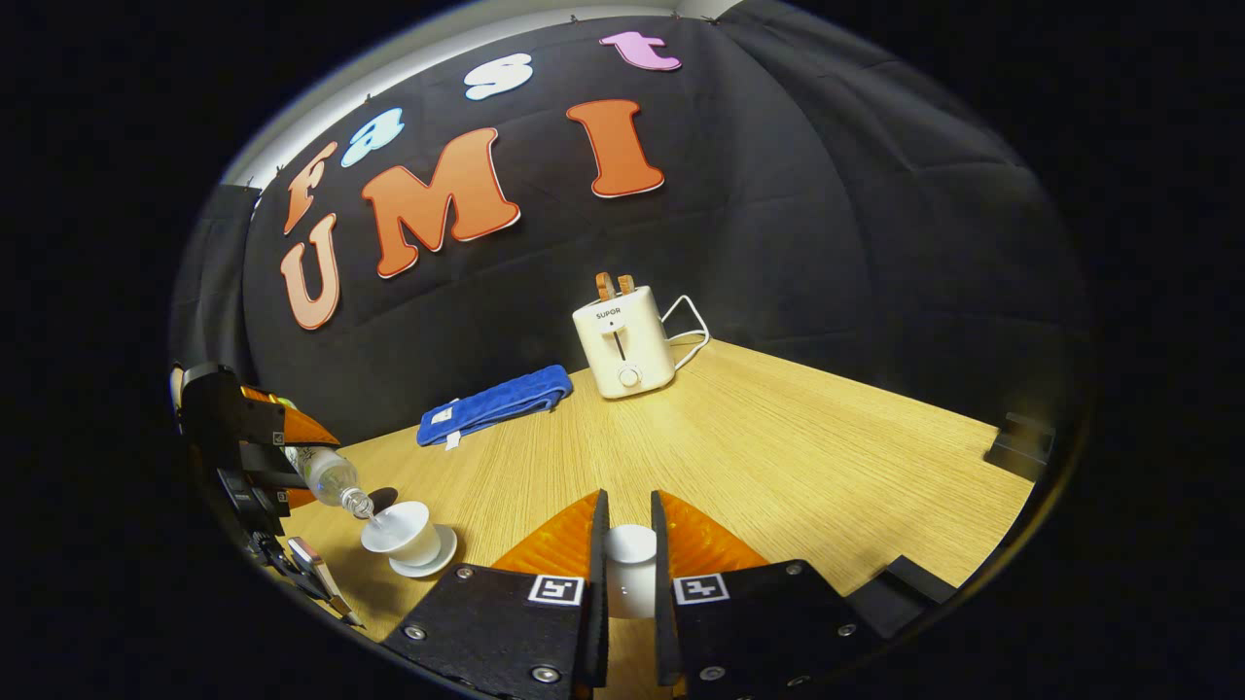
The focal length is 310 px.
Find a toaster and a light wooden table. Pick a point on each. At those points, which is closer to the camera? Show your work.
Toaster: at (624, 340), depth ≈ 44.1 cm
Light wooden table: at (779, 457), depth ≈ 21.3 cm
Comparison: 21.3 < 44.1
Closer to the camera: light wooden table
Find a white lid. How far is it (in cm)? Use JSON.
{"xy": [629, 569], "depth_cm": 7.9}
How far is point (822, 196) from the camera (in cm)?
48.9
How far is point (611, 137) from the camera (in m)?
0.526
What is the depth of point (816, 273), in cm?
57.2
